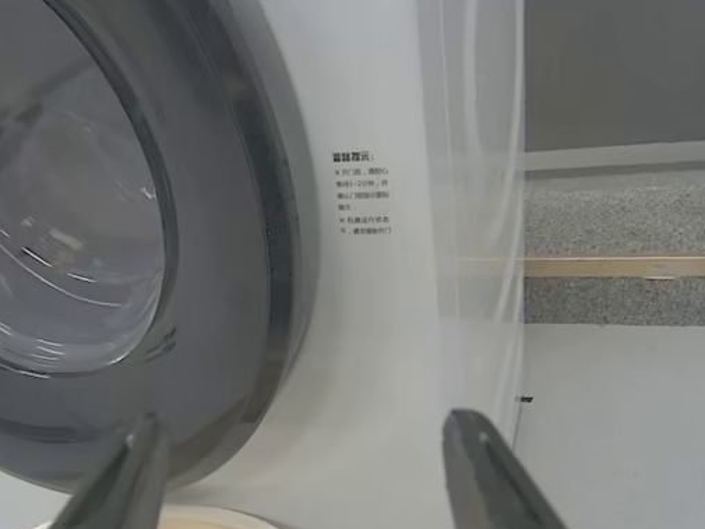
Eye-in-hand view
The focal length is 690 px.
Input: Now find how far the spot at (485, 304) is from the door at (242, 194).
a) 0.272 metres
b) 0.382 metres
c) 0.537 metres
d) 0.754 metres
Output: a
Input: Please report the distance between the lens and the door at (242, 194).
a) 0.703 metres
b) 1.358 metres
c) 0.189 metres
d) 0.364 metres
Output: d
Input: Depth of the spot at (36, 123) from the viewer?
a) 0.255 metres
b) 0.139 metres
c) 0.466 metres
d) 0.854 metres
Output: c
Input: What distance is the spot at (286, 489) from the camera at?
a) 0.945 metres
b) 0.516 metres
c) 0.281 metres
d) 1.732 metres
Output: b
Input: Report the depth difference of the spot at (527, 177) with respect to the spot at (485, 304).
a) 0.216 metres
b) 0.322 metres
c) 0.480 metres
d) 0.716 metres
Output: d
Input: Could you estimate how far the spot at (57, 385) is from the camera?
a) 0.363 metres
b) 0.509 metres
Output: b
